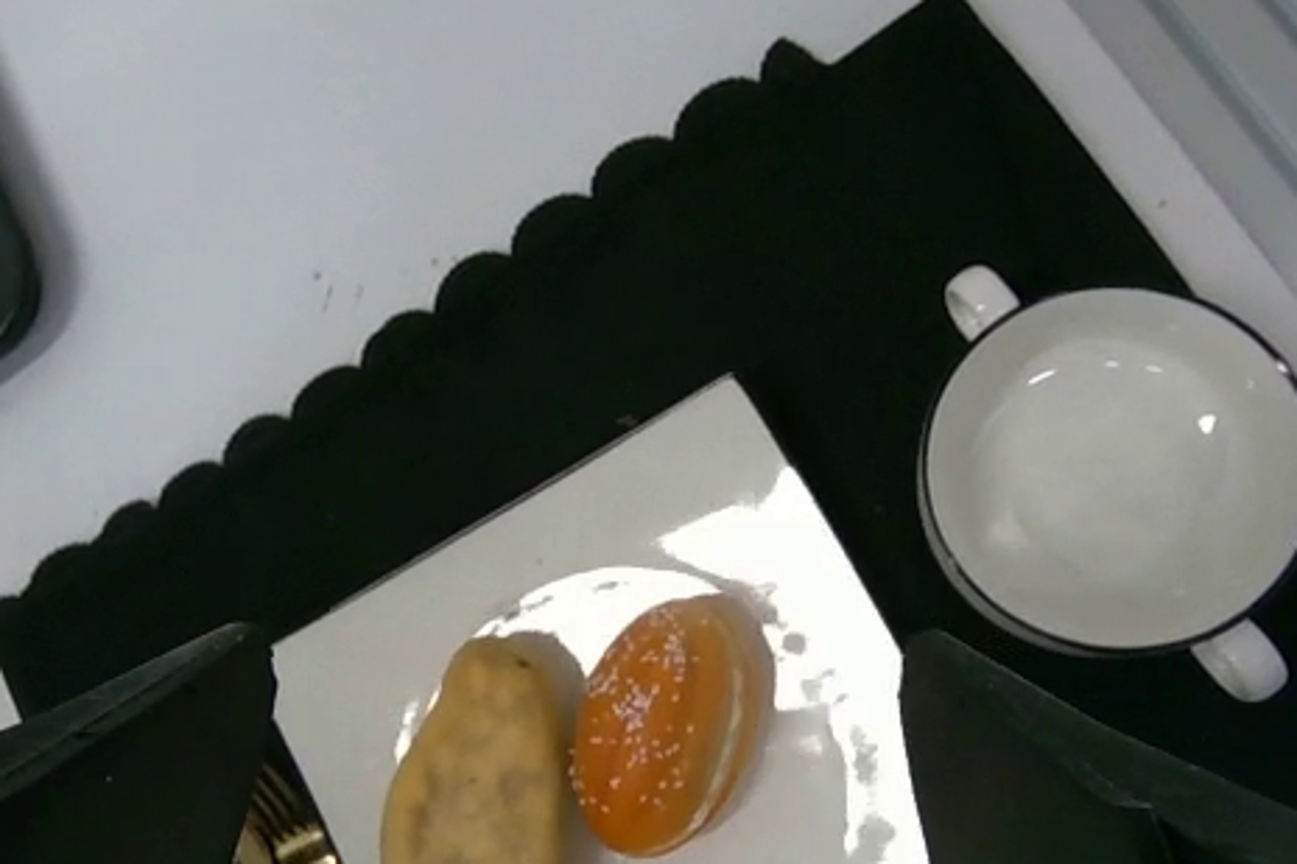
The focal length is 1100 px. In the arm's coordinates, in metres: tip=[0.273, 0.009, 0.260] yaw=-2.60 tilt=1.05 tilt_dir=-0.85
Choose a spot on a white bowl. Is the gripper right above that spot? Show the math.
White bowl: at (1119, 471)
Going straight down, the gripper lands at: (818, 672)
Offset right in the image ≈ 0.095 m
Offset up in the image ≈ 0.061 m
Image right, in the arm's axes = (cos(yaw), sin(yaw)) = (cos(-2.60), sin(-2.60)) = (-0.857, -0.516)
Image up, in the arm's axes = (-sin(yaw), cos(yaw)) = (0.516, -0.857)
Move = offset right × image right + offset up × image up = 0.095 × (-0.857, -0.516) + 0.061 × (0.516, -0.857) = (-0.050, -0.101) m
New position = tip + move = (0.273, 0.009) + (-0.050, -0.101) = (0.223, -0.092) m
Length of the move = √((-0.050)² + (-0.101)²) = 0.113 m
Lined up (within 0.02 m)? 0.113 ≥ 0.02, so no
